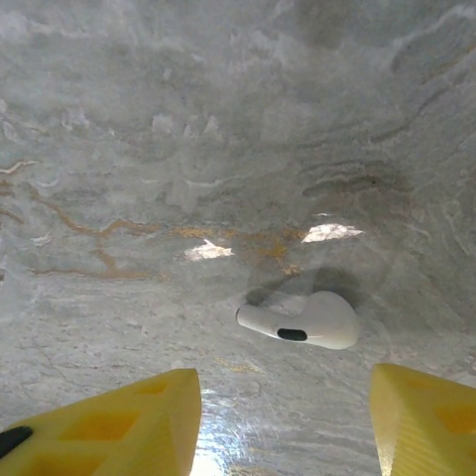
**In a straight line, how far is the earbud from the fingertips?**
18 mm.

